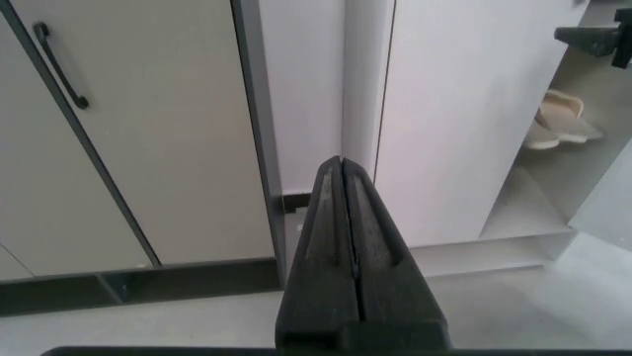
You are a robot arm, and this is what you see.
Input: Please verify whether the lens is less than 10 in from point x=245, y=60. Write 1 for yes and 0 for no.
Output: 0
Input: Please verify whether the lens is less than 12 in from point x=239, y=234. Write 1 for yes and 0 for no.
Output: 0
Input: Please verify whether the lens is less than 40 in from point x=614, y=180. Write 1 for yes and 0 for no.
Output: 1
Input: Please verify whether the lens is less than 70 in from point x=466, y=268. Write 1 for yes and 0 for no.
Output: 1
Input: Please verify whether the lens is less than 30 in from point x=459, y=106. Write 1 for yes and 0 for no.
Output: 1
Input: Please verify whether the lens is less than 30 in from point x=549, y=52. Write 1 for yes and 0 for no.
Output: 1
